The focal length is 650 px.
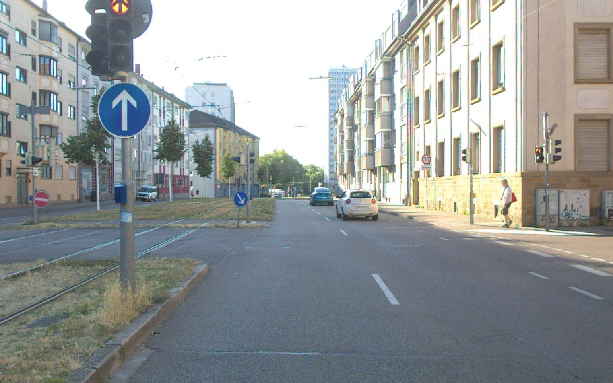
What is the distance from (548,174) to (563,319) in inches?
659

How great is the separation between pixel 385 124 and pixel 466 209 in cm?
2208

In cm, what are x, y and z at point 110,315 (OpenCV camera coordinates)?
(-197, 119, 651)

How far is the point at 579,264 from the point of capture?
43.1 feet

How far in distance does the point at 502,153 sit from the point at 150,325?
2387 centimetres

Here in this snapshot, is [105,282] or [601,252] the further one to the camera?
[601,252]

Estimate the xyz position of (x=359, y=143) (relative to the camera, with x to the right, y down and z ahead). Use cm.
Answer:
(610, -528, 7454)

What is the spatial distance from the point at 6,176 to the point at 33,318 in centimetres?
4495

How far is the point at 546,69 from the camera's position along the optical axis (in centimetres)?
2526

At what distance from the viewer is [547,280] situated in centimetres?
1095

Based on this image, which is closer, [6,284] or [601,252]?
[6,284]

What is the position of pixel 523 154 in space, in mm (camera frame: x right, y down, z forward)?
(8441, -1367, 25396)

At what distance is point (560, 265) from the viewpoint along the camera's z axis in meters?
13.0

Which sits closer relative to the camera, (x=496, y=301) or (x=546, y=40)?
(x=496, y=301)

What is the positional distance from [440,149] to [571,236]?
18.4 meters

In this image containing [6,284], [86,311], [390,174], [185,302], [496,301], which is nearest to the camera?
[86,311]

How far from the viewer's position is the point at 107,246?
16.0 meters

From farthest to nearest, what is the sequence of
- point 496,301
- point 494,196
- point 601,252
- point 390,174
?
point 390,174
point 494,196
point 601,252
point 496,301

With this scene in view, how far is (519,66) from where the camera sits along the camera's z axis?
25719 mm

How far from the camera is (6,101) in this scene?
46021 millimetres

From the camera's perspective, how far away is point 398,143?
5045cm

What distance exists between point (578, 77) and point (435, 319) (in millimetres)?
20801

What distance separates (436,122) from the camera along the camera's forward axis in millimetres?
38847
